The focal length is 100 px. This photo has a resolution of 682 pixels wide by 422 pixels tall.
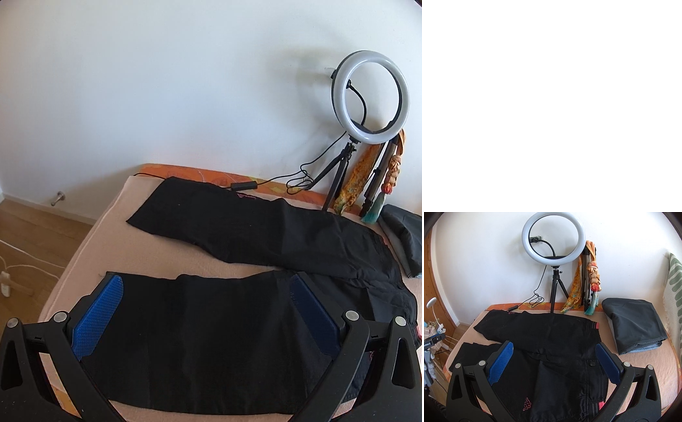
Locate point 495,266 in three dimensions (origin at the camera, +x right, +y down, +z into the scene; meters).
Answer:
(-0.357, -0.287, 0.477)

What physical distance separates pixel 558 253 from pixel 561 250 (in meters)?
0.02

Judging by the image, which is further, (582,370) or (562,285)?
(562,285)

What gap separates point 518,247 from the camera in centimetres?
39.5

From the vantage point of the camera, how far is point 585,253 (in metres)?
0.31

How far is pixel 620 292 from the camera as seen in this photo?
430mm

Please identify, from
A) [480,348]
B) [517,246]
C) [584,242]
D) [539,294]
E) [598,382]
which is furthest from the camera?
[539,294]

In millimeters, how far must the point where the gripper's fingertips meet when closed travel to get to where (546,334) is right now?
237

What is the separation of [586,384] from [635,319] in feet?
0.91

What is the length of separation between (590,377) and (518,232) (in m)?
0.64

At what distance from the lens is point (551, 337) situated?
35.0 centimetres

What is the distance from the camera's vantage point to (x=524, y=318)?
44.6 cm

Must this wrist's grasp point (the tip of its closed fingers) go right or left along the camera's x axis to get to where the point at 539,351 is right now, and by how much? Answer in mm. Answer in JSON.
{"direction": "left", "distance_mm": 46}

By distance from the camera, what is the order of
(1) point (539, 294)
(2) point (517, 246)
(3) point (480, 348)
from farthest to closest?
(1) point (539, 294) > (2) point (517, 246) > (3) point (480, 348)

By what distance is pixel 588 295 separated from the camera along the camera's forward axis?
403 millimetres

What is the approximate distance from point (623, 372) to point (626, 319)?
293 millimetres

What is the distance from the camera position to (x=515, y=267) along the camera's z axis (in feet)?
1.53

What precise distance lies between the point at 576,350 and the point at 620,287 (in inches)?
15.50

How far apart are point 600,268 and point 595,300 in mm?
165

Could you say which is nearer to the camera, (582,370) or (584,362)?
(582,370)

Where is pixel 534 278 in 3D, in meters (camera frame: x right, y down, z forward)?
(-0.102, -0.188, 0.490)

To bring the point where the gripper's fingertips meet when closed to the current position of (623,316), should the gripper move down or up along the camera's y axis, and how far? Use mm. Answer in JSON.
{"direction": "up", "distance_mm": 27}

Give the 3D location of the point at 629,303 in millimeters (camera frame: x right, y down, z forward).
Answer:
(323, -44, 331)

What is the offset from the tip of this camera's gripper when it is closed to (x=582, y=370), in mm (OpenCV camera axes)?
(74, 110, 90)

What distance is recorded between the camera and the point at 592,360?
9.74 inches

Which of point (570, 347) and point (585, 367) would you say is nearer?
point (585, 367)

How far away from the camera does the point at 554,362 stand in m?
0.26
